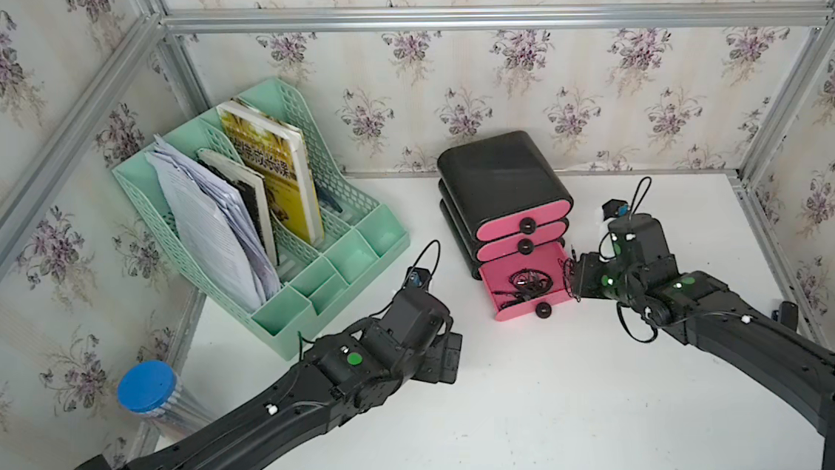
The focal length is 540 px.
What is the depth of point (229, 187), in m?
0.806
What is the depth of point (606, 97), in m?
1.132
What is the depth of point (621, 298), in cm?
72.9
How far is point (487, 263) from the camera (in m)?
1.013
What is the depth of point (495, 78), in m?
1.094
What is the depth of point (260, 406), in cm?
49.3
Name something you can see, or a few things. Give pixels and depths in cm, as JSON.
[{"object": "pink top drawer", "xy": [497, 229], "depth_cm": 93.0}, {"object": "white paper stack", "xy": [225, 243], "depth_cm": 86.2}, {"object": "black white notebook", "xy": [251, 186], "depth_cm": 92.1}, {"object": "yellow book", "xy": [279, 150], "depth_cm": 92.2}, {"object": "blue lid container", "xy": [159, 396], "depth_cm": 70.2}, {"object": "green desk organizer", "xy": [259, 207], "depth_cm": 95.4}]
